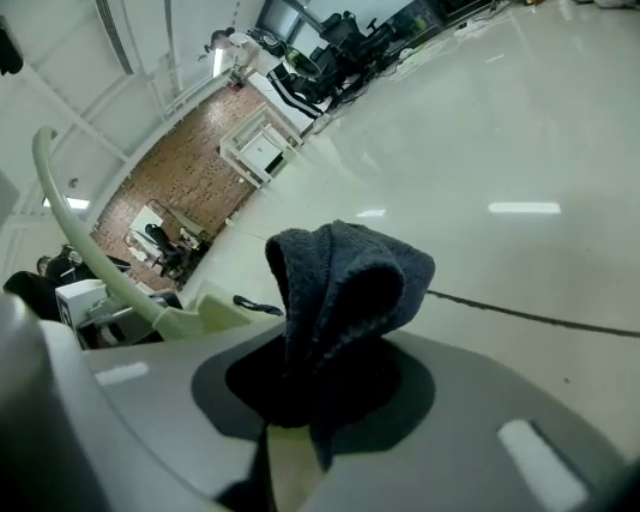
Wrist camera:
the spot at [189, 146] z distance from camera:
2.97 m
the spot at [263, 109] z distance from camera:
1.72 m
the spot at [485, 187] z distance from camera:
0.11 m
